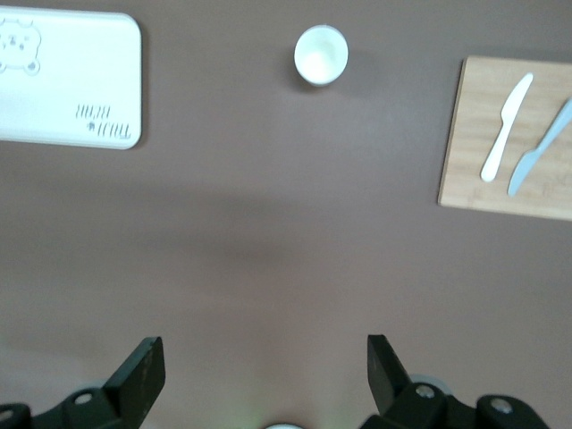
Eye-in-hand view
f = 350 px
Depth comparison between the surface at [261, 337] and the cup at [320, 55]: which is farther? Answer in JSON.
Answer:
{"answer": "surface at [261, 337]"}
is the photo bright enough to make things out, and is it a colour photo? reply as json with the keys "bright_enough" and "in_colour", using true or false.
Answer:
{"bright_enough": true, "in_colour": true}
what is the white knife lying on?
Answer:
the wooden board
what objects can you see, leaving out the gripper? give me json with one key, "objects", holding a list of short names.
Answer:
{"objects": ["white rounded board with a bear drawing", "white cup", "wooden board", "white knife", "light blue knife", "partly visible white object at the bottom edge"]}
